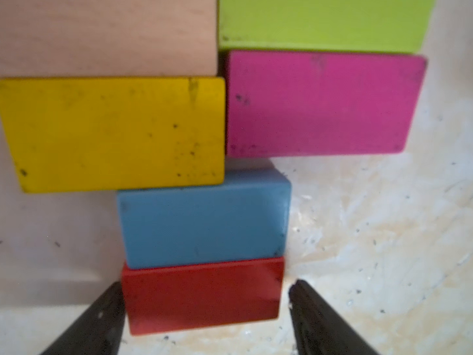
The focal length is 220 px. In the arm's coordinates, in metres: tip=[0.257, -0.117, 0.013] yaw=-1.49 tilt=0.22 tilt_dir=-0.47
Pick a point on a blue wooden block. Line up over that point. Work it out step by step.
Blue wooden block: pixel (203, 224)
Going straight down, the gripper lands at: (208, 293)
Gap right in the image ≈ -0.002 m
Gap up in the image ≈ 0.036 m
Image right, in the arm's axes = (cos(yaw), sin(yaw)) = (cos(-1.49), sin(-1.49)) = (0.081, -0.997)
Image up, in the arm's axes = (-sin(yaw), cos(yaw)) = (0.997, 0.081)
Move = gap right × image right + gap up × image up = -0.002 × (0.081, -0.997) + 0.036 × (0.997, 0.081) = (0.036, 0.005) m
New position = tip + move = (0.257, -0.117) + (0.036, 0.005) = (0.293, -0.112) m
Length of the move = √(0.036² + 0.005²) = 0.036 m
Lined up to begin with (within 0.02 m)? 0.036 ≥ 0.02, so no
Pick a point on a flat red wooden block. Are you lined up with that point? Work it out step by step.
Flat red wooden block: pixel (203, 298)
Going straight down, the gripper lands at: (208, 293)
Gap right in the image ≈ -0.002 m
Gap up in the image ≈ 0.007 m (as if seen from straight overhead; perspective puts the point's pixel below the landing spot)
Image right, in the arm's axes = (cos(yaw), sin(yaw)) = (cos(-1.49), sin(-1.49)) = (0.081, -0.997)
Image up, in the arm's axes = (-sin(yaw), cos(yaw)) = (0.997, 0.081)
Move = gap right × image right + gap up × image up = -0.002 × (0.081, -0.997) + 0.007 × (0.997, 0.081) = (0.007, 0.003) m
New position = tip + move = (0.257, -0.117) + (0.007, 0.003) = (0.264, -0.114) m
Length of the move = √(0.007² + 0.003²) = 0.008 m
Lined up (within 0.02 m)? 0.008 < 0.02, so yes
